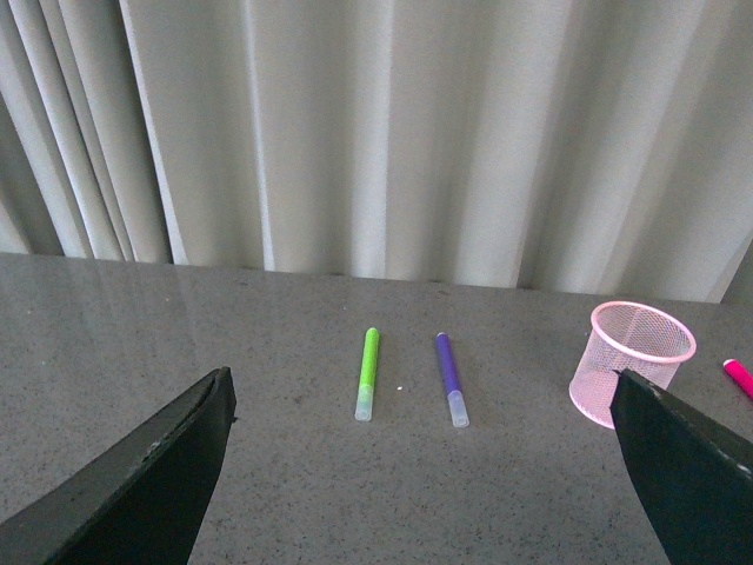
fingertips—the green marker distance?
37.1 centimetres.
